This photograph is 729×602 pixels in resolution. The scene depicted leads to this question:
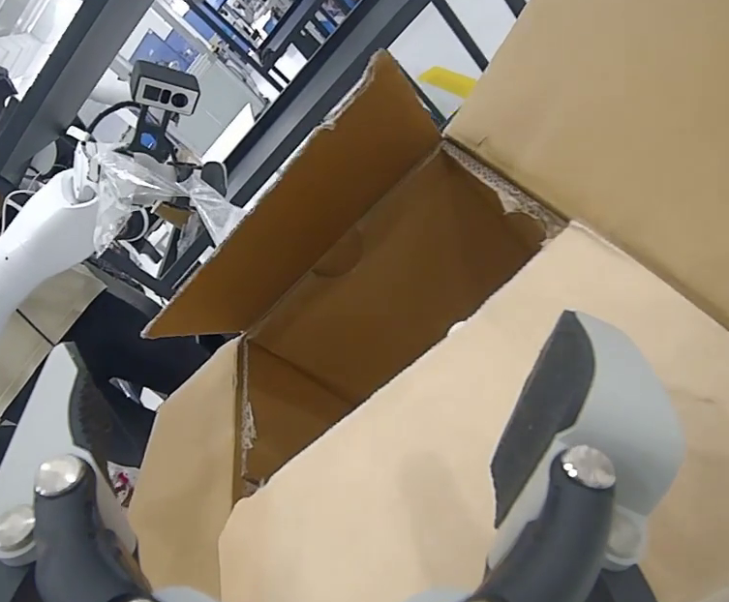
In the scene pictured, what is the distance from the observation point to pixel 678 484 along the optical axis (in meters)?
0.130

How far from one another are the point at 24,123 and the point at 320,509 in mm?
775

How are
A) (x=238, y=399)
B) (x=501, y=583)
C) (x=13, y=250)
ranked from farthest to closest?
(x=13, y=250) > (x=238, y=399) > (x=501, y=583)

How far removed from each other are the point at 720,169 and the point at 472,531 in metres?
0.146

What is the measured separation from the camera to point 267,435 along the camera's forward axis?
0.327m

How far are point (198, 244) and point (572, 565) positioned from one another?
804mm

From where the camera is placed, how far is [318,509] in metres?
0.204

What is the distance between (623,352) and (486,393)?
96 millimetres

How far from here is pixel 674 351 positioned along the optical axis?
0.473ft

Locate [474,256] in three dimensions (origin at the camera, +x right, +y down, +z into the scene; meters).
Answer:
(0.087, -0.033, 0.382)

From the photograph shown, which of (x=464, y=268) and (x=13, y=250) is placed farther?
(x=13, y=250)

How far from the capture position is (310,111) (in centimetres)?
72.7

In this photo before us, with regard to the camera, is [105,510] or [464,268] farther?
[464,268]

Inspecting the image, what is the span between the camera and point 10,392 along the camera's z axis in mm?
746

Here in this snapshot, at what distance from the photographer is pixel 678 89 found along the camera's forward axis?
182mm

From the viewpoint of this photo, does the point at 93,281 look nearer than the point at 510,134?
No

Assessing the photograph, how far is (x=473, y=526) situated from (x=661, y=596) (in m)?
0.055

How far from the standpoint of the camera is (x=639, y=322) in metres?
0.155

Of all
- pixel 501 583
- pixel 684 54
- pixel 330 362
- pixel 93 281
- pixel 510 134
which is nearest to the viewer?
pixel 501 583

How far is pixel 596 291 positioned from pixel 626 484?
4.13 inches

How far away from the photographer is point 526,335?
180mm

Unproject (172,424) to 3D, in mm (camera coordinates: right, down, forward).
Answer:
(-159, 104, 380)

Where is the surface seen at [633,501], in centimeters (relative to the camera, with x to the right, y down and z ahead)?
(4.5, 3.4, 8.0)
